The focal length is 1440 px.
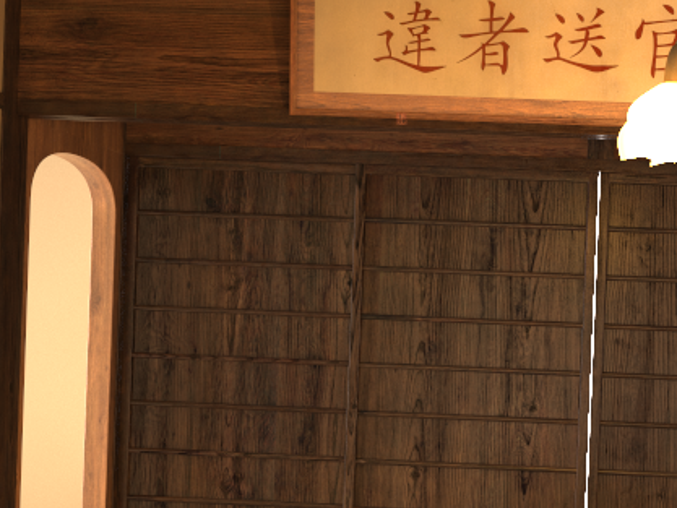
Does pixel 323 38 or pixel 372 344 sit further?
pixel 372 344

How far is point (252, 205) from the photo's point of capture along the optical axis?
5.88 m

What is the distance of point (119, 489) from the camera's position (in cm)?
589

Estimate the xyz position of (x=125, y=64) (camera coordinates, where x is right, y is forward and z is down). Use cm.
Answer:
(-67, 471, -60)

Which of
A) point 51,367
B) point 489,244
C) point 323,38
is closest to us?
point 323,38

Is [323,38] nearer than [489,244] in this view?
Yes

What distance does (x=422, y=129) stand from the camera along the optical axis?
15.0ft

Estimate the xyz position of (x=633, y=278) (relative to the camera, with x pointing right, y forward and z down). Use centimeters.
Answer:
(116, 558, 9)

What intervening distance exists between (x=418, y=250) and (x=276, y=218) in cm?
59

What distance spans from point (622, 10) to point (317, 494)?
2405 mm

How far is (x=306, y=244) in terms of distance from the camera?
5.84 meters

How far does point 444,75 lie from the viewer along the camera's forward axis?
4.52 meters

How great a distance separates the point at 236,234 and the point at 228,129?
421mm

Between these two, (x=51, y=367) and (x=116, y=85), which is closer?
(x=116, y=85)

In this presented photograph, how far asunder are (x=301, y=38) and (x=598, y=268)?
169cm

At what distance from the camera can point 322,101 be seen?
4588mm

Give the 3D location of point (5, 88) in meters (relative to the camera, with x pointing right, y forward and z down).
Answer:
(-1.02, 4.65, -0.51)

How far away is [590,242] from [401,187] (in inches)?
30.7

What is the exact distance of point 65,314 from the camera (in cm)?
893

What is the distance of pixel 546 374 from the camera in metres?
5.62

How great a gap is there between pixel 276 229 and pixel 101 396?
0.96 meters

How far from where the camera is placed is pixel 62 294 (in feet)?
29.3

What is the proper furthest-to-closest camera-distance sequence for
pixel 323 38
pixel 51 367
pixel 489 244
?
pixel 51 367, pixel 489 244, pixel 323 38
